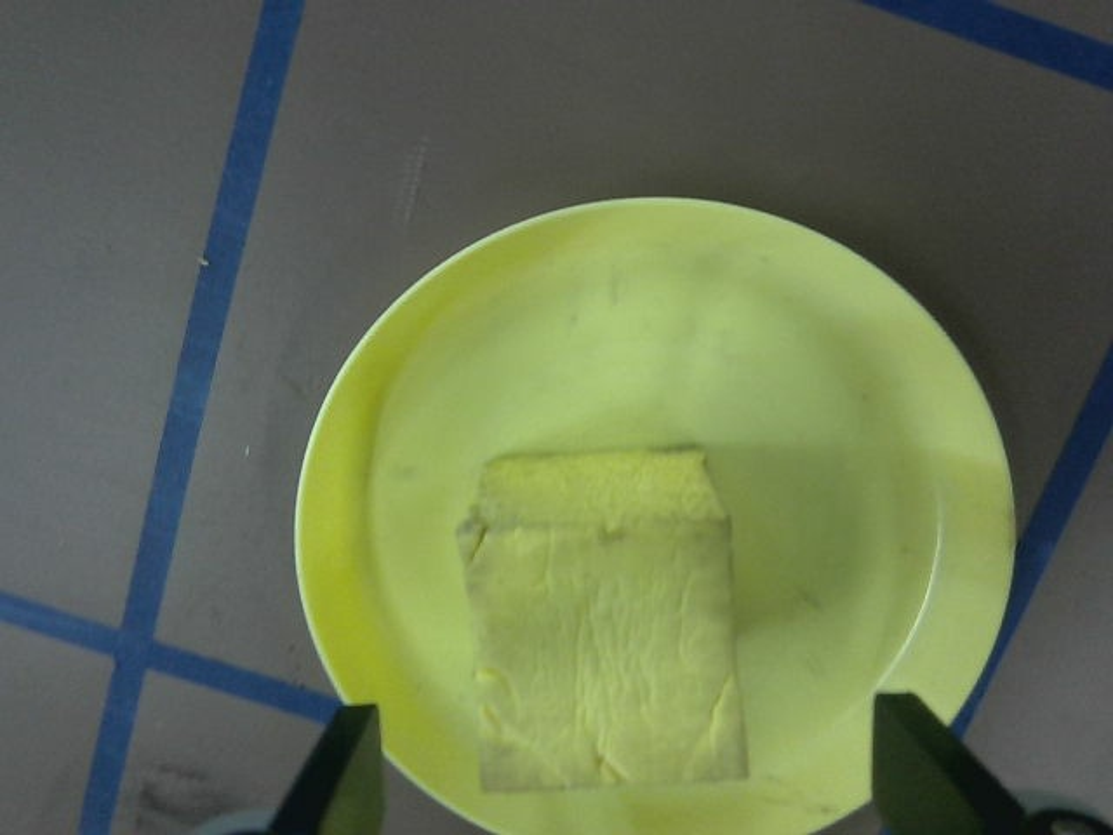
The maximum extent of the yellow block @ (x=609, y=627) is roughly 8.0 centimetres.
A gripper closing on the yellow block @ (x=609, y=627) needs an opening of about 5.3 centimetres.
